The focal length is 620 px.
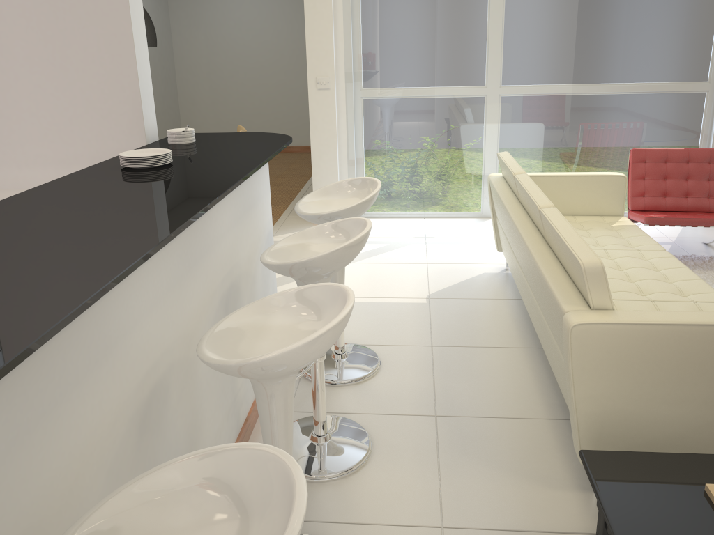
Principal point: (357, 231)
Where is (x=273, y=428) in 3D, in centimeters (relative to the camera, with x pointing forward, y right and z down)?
(176, -24, 56)

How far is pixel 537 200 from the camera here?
3.03 meters

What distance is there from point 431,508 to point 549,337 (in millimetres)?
929

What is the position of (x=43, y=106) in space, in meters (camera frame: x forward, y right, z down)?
(3.17, -1.61, -0.64)

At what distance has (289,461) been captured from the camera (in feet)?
3.42

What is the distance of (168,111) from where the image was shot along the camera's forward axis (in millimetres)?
9726

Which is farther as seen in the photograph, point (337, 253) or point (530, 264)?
point (530, 264)

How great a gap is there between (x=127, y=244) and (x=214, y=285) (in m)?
0.78

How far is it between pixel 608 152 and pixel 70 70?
4699 mm

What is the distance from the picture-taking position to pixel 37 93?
3.15 meters

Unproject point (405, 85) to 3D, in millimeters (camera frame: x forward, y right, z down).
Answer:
(5822, 457, -1376)

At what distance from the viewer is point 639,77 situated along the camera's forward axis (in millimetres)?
5619

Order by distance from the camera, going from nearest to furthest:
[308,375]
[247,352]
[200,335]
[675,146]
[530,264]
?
1. [247,352]
2. [200,335]
3. [530,264]
4. [308,375]
5. [675,146]

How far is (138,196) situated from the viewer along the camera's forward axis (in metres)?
2.05

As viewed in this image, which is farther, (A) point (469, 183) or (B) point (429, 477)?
(A) point (469, 183)

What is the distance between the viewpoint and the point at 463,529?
87.1 inches

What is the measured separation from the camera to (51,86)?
3135 mm

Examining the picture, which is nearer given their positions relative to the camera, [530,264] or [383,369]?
[530,264]

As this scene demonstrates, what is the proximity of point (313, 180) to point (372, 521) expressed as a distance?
4.08 metres

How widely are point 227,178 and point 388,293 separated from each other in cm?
224

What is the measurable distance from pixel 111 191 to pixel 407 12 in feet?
13.7

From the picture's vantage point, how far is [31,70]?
3.12 metres

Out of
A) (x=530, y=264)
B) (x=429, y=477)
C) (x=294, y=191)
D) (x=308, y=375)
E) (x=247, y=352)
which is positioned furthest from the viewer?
(x=294, y=191)
